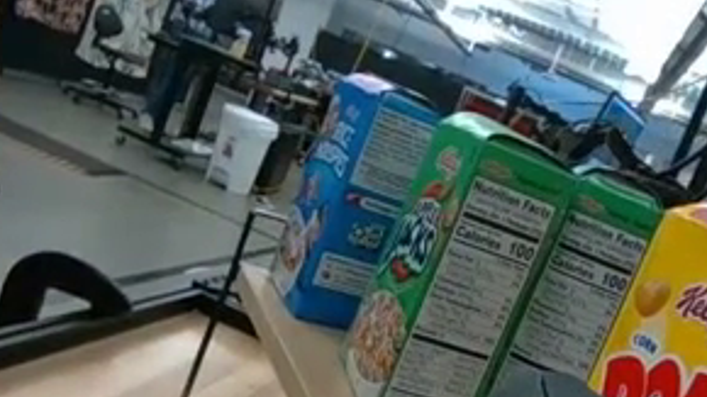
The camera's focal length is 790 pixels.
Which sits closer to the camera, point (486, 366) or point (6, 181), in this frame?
point (486, 366)

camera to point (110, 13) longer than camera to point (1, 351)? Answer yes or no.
yes

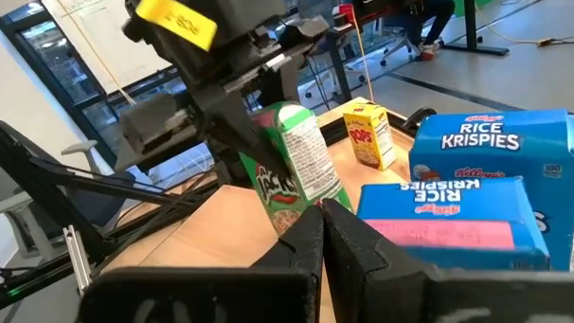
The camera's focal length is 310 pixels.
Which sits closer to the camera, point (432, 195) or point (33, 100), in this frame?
point (432, 195)

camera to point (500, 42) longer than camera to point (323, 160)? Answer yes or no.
yes

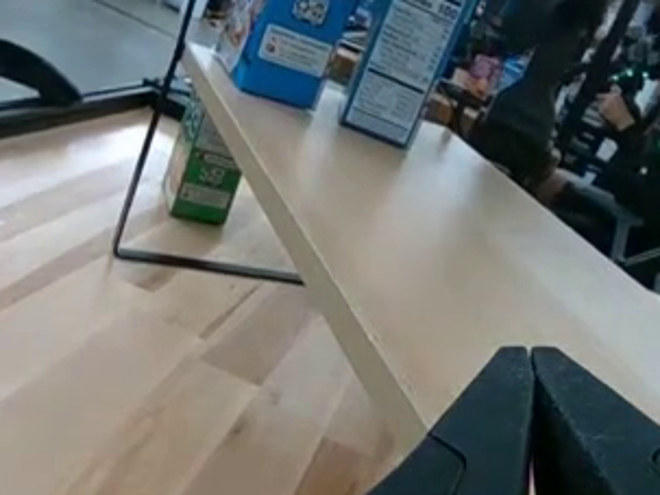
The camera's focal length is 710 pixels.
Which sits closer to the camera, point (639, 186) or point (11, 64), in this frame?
point (11, 64)

